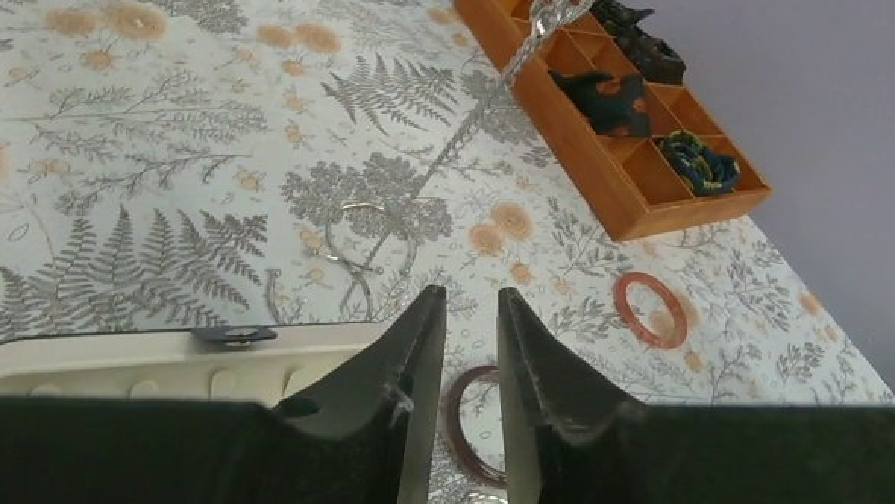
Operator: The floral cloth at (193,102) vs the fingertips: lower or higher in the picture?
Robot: In the picture, the floral cloth at (193,102) appears higher than the fingertips.
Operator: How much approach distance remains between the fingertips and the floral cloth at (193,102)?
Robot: 25.2 centimetres in the pointing direction.
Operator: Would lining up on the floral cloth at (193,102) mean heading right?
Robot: no
